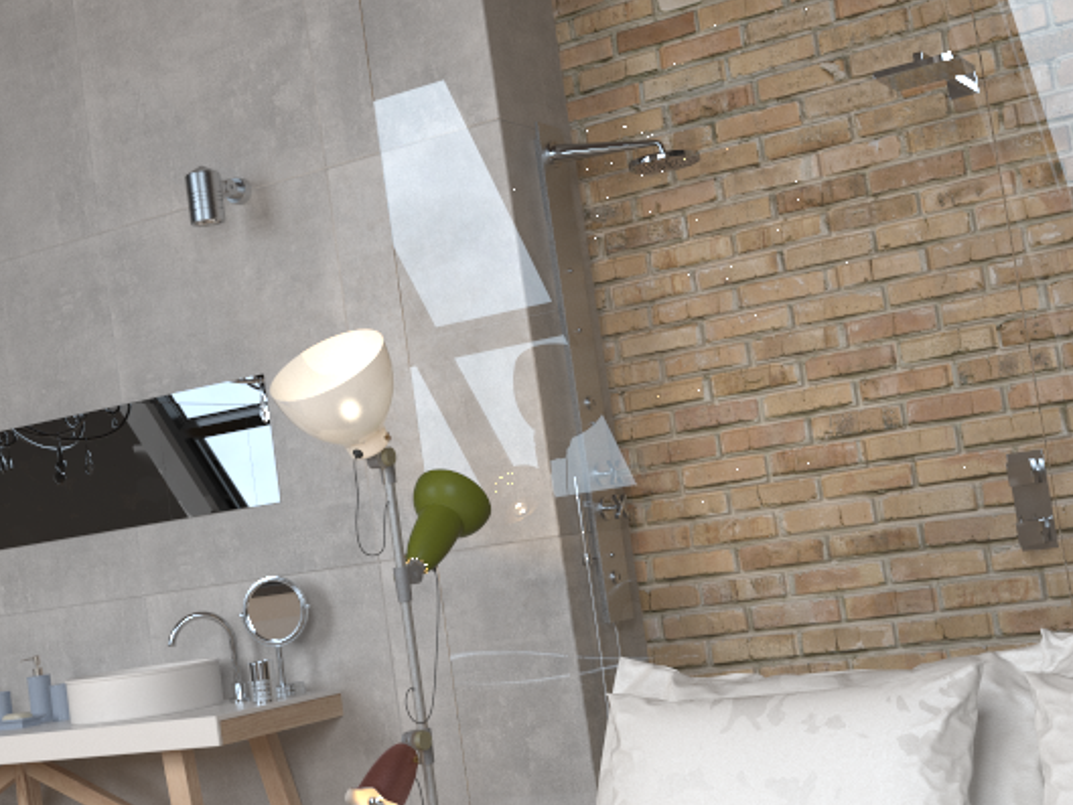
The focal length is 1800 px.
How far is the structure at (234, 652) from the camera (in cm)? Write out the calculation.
Opposite edges: (170, 631), (247, 695)
Real size ~ 28.8 cm
Apparent size = sqrt((247 - 170)**2 + (695 - 631)**2) = 100 px
Distance from the camera = focal length * real size / apparent size = 1800 * 28.8 / 100 = 518.4 cm
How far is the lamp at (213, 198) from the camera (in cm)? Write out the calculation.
Opposite edges: (187, 193), (249, 193)
Real size ~ 18.0 cm
Apparent size = 249 - 187 = 62 px
Distance from the camera = focal length * real size / apparent size = 1800 * 18.0 / 62 = 522.6 cm
